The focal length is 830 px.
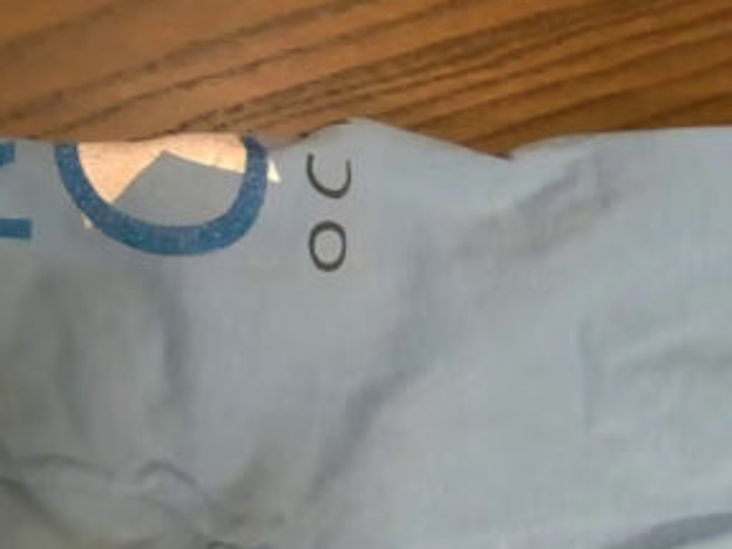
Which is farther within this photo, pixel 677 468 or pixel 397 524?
pixel 677 468

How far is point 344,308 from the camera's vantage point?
24.0cm

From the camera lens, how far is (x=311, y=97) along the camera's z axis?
255mm

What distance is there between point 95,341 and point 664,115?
7.92 inches

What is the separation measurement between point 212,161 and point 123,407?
0.072 m

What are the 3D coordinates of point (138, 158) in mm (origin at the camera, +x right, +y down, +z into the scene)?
(-63, -32, 224)

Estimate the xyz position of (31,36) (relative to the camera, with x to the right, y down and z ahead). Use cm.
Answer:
(-9.4, -6.7, 22.8)

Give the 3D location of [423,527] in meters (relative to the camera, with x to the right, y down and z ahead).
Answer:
(0.017, 0.078, 0.253)

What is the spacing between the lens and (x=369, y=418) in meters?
0.244

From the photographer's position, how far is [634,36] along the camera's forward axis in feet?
0.958

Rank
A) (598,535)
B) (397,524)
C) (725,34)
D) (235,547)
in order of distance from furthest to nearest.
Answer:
(725,34) > (598,535) > (397,524) > (235,547)

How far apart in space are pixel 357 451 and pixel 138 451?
0.214ft

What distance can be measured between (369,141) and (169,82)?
0.061 metres

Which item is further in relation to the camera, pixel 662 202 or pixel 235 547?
pixel 662 202

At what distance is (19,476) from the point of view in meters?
0.202

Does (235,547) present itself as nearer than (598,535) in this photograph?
Yes

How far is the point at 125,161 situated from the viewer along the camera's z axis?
0.223m

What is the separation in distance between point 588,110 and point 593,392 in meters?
0.092

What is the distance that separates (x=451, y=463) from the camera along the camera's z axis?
254 millimetres

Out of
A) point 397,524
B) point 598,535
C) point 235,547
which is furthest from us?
point 598,535

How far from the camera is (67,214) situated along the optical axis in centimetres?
21.5

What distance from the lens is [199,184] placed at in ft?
0.742

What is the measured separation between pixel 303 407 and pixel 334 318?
0.089 feet
